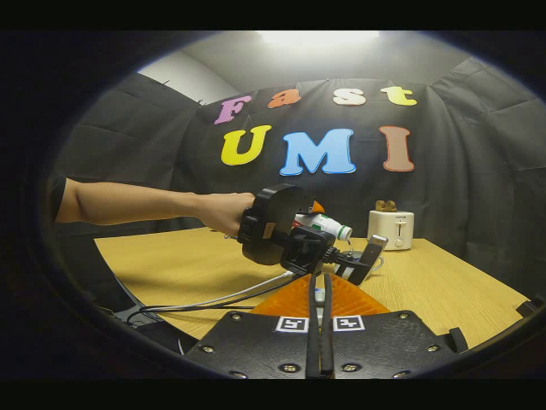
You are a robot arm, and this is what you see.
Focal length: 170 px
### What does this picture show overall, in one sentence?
A person's arm holds a black gripper device near a white bottle over a wooden table, with a white toaster and a dark curtain with colourful lettering behind.

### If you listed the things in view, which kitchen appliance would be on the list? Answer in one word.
Toaster

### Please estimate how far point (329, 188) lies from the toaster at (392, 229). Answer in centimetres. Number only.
36.3

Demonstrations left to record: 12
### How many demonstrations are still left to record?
There are 12 demonstrations left to record.

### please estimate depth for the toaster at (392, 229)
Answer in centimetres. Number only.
44.9

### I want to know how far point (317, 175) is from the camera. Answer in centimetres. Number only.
76.6

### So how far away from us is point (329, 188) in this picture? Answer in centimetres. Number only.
74.3

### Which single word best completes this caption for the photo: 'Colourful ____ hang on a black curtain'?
Letters

